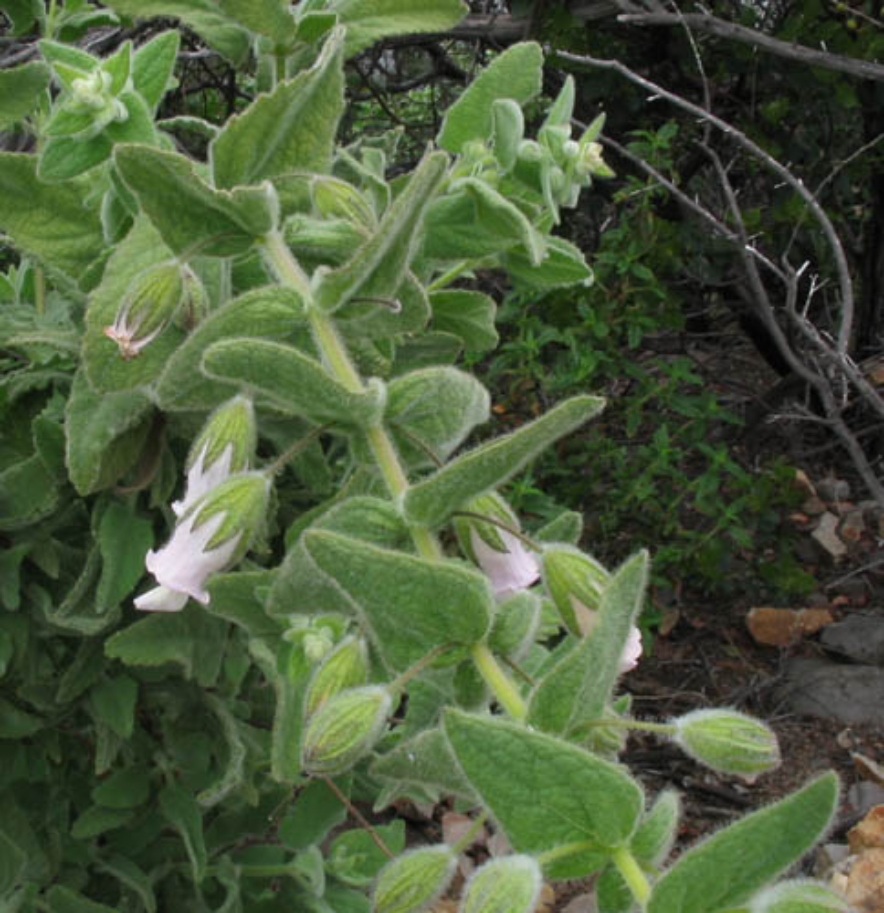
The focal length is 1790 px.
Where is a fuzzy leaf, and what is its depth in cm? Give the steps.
Position in the image: (494, 462)
Opposite edges: (406, 515), (599, 398)
Size in pixels = √((599 − 406)² + (515 − 398)²) = 226 px
True size ≈ 6.1 cm
Distance from the camera = focal length × true size / size in pixels = 1790 × 6.1 / 226 = 48.3 cm
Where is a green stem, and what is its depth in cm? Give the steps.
Position in the image: (380, 444)
Opposite edges: (271, 232), (519, 718)
Size in pixels = √((519 − 271)² + (718 − 232)²) = 546 px
True size ≈ 15.9 cm
Distance from the camera = focal length × true size / size in pixels = 1790 × 15.9 / 546 = 52.1 cm
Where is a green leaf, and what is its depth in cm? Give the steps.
Position in the image: (552, 776)
Opposite edges: (444, 724), (625, 842)
Size in pixels = √((625 − 444)² + (842 − 724)²) = 216 px
True size ≈ 5.4 cm
Distance from the camera = focal length × true size / size in pixels = 1790 × 5.4 / 216 = 44.8 cm
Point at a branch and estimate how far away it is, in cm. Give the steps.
Position in the image: (766, 161)
Opposite edges: (557, 52), (850, 274)
Size in pixels = √((850 − 557)² + (274 − 52)²) = 368 px
True size ≈ 24.4 cm
Distance from the camera = focal length × true size / size in pixels = 1790 × 24.4 / 368 = 118.7 cm
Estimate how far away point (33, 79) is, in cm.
66.0
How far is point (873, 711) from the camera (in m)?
1.397
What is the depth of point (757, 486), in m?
1.436
